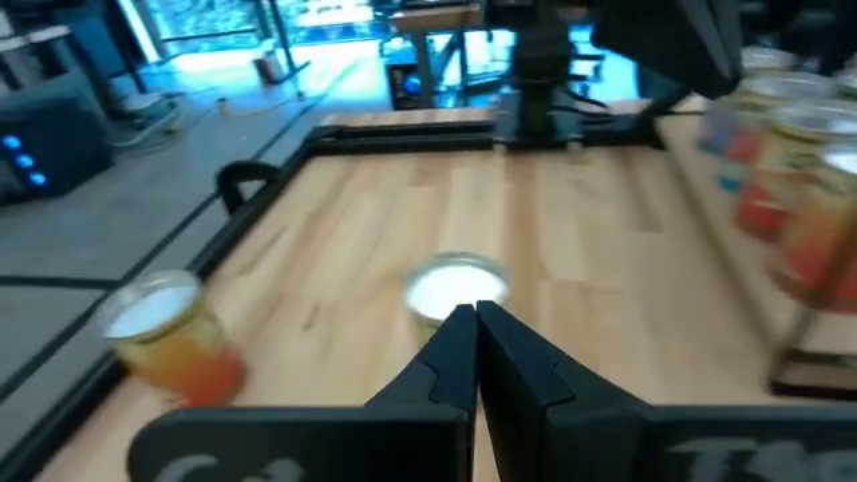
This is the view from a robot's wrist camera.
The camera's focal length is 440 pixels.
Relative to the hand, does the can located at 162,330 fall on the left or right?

left

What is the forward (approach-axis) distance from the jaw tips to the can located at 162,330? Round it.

approx. 15 cm

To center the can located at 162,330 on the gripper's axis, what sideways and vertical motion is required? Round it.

19 cm left, then 9 cm down

